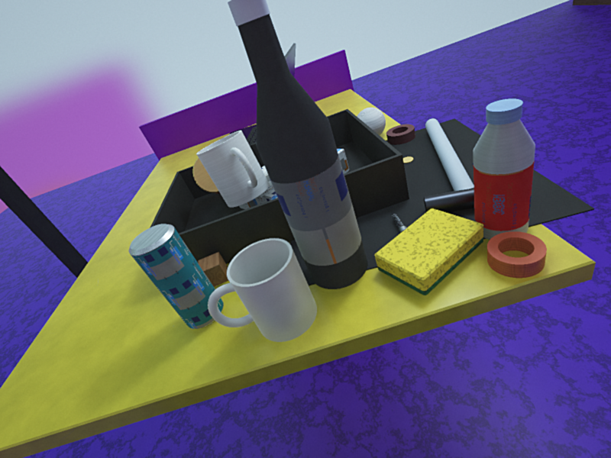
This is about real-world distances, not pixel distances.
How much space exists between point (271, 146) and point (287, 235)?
0.218m

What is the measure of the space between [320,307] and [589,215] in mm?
1549

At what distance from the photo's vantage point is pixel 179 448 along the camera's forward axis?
3.666 ft

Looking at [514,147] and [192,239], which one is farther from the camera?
[192,239]

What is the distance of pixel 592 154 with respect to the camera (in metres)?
1.691

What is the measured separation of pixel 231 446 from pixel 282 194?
107.4cm

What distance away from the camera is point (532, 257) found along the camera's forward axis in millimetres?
322

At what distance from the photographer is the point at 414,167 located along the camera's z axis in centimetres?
56.9

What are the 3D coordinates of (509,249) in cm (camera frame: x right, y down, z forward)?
(22.6, 2.2, 36.1)

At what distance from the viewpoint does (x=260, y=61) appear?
27.4 centimetres

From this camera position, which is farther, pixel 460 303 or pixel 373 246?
pixel 373 246

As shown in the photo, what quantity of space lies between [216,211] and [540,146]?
2025mm

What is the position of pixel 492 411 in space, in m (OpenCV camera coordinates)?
(0.528, 0.515, 0.923)

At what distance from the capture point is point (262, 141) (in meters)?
0.304

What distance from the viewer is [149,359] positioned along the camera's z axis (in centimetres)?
40.0

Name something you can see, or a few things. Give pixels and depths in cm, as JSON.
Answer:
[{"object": "hammer", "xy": [454, 173], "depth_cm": 47.2}, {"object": "bottle", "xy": [300, 157], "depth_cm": 29.8}, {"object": "sponge", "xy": [429, 249], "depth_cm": 36.1}]

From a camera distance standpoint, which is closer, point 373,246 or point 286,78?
point 286,78

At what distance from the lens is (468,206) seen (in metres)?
0.425
